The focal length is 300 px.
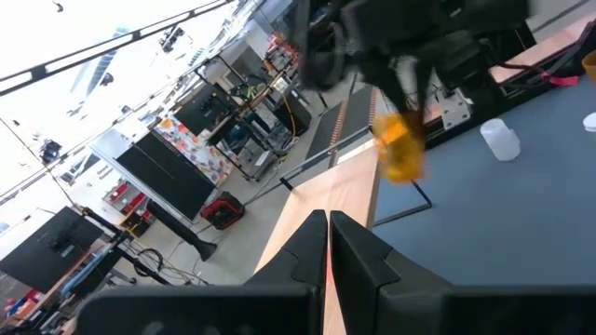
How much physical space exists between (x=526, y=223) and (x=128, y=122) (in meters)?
4.495

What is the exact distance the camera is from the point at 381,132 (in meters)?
0.306

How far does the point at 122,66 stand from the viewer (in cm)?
388.1

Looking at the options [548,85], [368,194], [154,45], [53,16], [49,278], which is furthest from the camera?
[154,45]

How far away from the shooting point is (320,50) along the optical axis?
0.886 feet

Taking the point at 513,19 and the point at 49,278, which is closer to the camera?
the point at 513,19

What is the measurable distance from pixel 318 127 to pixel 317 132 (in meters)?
0.150

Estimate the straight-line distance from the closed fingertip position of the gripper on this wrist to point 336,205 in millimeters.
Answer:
304

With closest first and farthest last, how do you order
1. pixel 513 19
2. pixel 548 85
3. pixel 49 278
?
1. pixel 513 19
2. pixel 548 85
3. pixel 49 278

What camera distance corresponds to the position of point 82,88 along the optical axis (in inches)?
145.27

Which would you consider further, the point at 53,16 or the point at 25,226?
the point at 25,226

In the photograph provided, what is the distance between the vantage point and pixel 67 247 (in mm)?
2637

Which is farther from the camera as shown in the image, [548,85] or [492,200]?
[548,85]

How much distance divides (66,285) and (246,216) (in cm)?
175.6

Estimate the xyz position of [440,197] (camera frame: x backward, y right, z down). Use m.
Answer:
(-0.494, 0.229, 0.045)

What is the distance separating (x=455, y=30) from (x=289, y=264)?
10.16 inches

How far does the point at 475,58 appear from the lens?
0.490 metres

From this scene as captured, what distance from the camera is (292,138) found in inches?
167.64

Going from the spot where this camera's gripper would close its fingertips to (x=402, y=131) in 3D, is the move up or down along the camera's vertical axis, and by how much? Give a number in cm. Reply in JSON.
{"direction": "up", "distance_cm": 5.6}

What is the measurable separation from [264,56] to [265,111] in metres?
0.975

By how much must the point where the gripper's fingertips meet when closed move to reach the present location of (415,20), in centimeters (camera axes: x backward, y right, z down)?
(-9.9, 7.0, -12.3)

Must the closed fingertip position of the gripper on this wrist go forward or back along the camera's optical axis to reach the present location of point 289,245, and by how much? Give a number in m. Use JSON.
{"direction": "back", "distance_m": 0.035}

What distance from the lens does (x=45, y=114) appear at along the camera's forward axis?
351.5 centimetres

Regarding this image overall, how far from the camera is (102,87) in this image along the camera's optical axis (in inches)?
150.03

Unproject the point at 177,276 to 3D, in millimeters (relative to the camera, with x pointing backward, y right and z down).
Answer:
(-3120, -1282, 1110)

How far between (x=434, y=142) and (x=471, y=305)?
0.622m

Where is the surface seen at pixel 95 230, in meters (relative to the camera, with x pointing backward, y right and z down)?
(-2.773, -1.905, 0.558)
